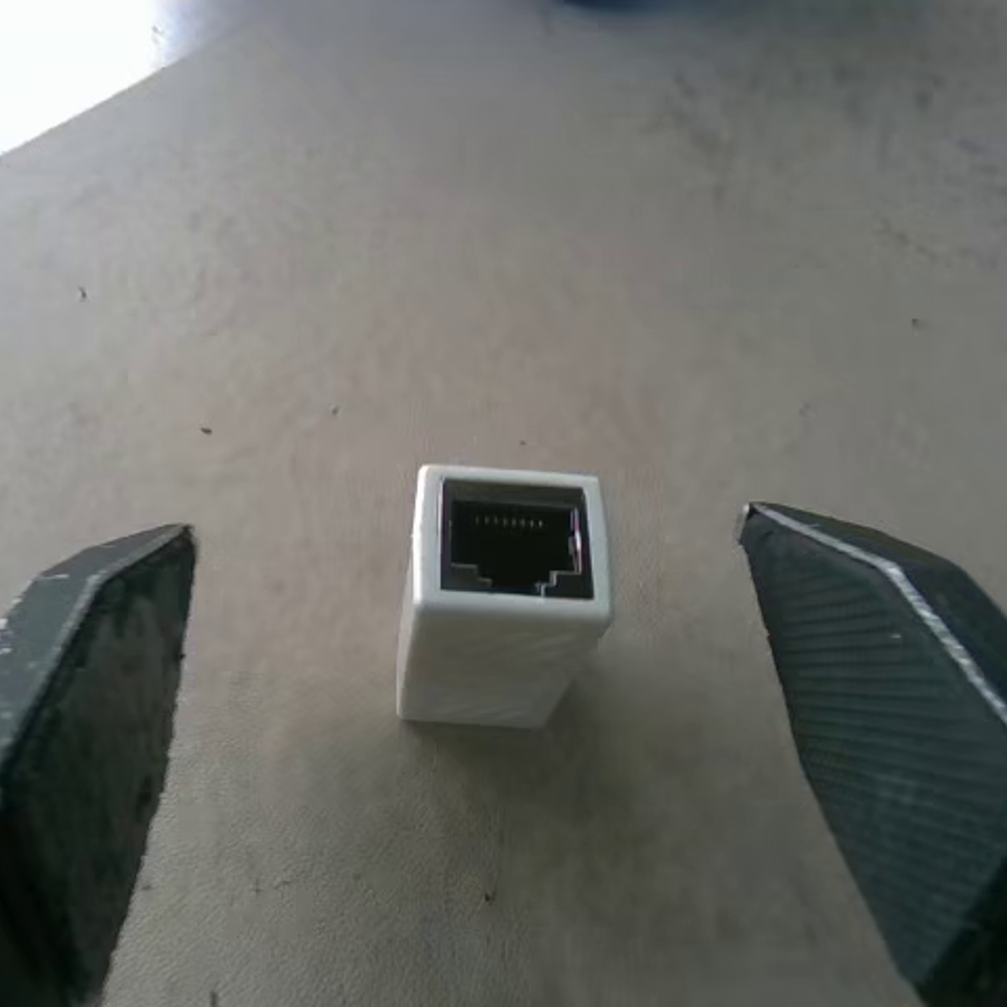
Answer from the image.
Q1. Determine whether the white coupler at pixel [504, 596] is narrower than 10 mm.
A1. No

Q2. Depth estimate for the white coupler at pixel [504, 596], please.
A2. 83 mm

